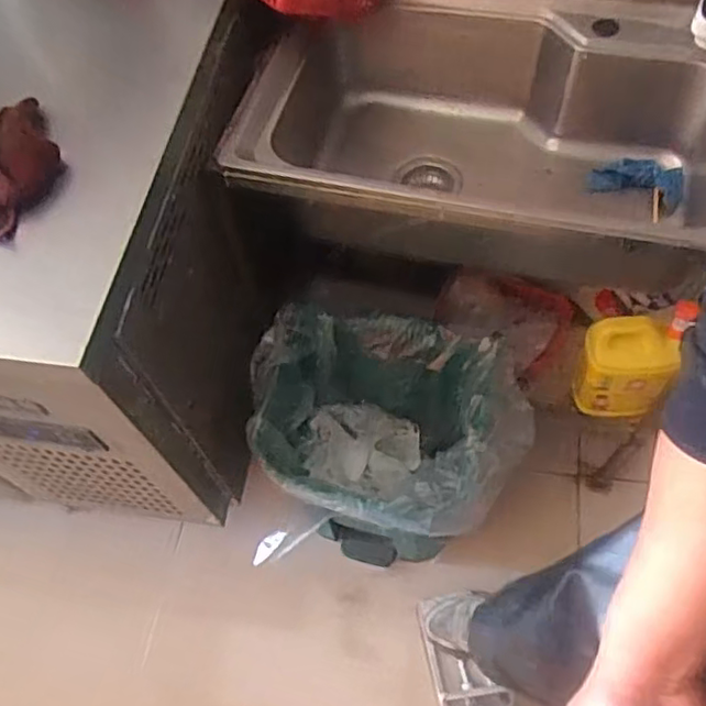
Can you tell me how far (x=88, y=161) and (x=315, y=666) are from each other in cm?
128.6

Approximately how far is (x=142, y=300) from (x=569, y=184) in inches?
26.05

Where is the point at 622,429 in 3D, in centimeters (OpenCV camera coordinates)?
(46.7, 13.2, 118.4)

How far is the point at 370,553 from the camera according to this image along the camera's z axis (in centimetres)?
132.6

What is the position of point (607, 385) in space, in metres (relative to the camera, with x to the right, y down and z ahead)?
(0.405, 0.052, 1.088)

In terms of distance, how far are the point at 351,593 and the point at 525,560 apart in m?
0.357

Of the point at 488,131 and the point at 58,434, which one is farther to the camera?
the point at 488,131

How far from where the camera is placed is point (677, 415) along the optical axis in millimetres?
381

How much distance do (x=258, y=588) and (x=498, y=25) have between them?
53.67 inches

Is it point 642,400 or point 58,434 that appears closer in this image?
point 58,434

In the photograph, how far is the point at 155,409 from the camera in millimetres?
826

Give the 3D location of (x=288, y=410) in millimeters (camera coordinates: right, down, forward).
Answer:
(-108, 97, 1144)

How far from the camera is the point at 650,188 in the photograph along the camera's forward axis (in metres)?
1.036

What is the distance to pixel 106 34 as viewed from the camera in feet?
3.350

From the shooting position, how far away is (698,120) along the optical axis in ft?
3.401

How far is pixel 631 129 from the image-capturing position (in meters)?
1.071

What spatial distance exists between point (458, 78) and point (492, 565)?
91.8 centimetres

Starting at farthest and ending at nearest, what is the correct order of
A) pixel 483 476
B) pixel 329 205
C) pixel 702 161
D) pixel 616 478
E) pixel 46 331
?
pixel 616 478 → pixel 702 161 → pixel 483 476 → pixel 329 205 → pixel 46 331

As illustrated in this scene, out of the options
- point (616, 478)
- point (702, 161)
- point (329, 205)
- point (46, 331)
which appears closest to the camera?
point (46, 331)

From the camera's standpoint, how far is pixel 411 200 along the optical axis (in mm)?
829

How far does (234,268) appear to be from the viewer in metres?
1.137

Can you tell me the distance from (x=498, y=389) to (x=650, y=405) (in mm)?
283

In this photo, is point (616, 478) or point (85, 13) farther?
point (616, 478)
